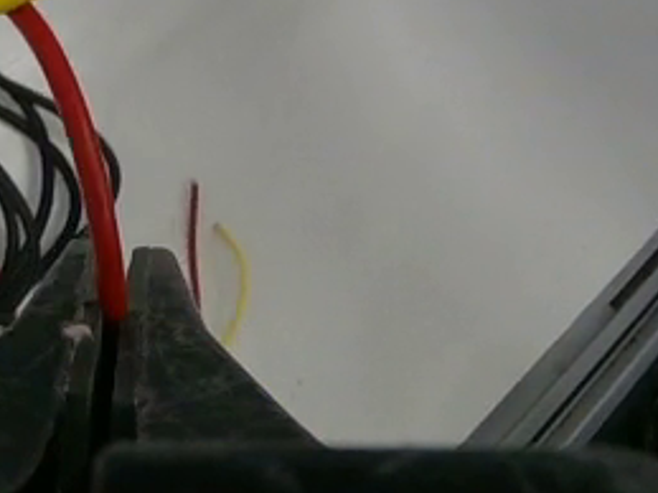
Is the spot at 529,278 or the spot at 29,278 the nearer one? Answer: spot at 29,278
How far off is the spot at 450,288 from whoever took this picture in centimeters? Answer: 52.6
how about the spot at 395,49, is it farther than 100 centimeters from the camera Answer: No.
